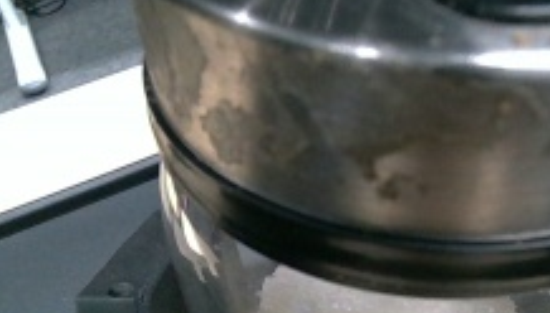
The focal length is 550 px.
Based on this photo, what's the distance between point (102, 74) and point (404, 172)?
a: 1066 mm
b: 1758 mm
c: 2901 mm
b
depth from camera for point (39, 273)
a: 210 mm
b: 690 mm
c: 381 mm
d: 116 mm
a
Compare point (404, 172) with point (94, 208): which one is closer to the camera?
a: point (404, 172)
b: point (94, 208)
a
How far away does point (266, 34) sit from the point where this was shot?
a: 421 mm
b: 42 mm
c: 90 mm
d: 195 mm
b
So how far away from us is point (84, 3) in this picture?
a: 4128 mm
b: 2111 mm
b
